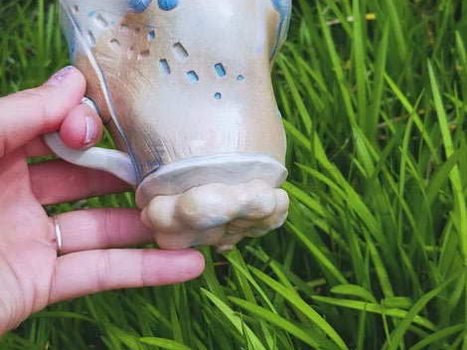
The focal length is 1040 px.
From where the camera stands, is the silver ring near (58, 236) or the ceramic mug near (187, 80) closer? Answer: ceramic mug
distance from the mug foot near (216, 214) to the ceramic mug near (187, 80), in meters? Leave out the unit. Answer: 0.052
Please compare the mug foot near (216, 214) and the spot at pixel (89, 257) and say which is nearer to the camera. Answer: mug foot near (216, 214)
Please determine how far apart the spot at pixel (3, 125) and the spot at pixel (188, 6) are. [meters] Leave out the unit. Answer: 0.091
